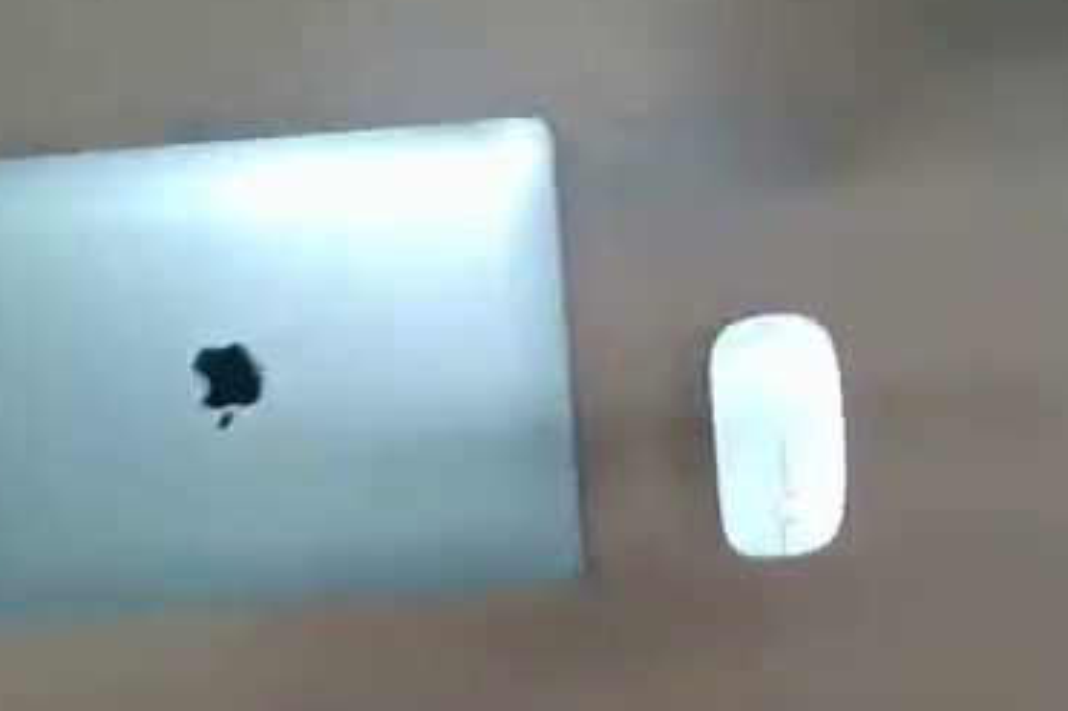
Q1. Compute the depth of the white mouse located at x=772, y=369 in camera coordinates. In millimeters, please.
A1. 502

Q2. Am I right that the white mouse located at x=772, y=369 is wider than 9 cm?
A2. No.

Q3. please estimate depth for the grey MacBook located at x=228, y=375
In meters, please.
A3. 0.501

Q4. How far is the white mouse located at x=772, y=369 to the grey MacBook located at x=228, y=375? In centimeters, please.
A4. 24.5

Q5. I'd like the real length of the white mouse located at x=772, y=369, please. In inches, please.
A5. 4.5

